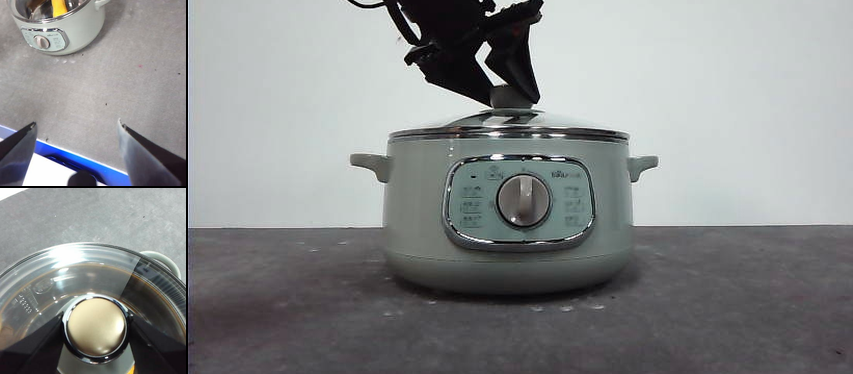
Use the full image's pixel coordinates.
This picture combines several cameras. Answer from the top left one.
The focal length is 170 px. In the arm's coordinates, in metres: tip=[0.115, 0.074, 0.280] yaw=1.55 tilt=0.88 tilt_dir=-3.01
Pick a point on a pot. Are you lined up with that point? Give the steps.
Pot: at (57, 26)
Where the gripper would land if lowered straight down: (103, 168)
Offset right in the picture ≈ -0.078 m
Offset up in the picture ≈ 0.280 m
Picture right, in the arm's axes = (cos(yaw), sin(yaw)) = (cos(1.55), sin(1.55)) = (0.021, 1.000)
Picture up, in the arm's axes = (-sin(yaw), cos(yaw)) = (-1.000, 0.021)
Move = offset right · picture right + offset up · picture up = -0.078 · (0.021, 1.000) + 0.280 · (-1.000, 0.021) = (-0.282, -0.072) m
Target = tip + move = (0.115, 0.074) + (-0.282, -0.072) = (-0.167, 0.002) m
Length of the move = √((-0.282)² + (-0.072)²) = 0.291 m
Lined up (within 0.02 m)? 0.291 ≥ 0.02, so no
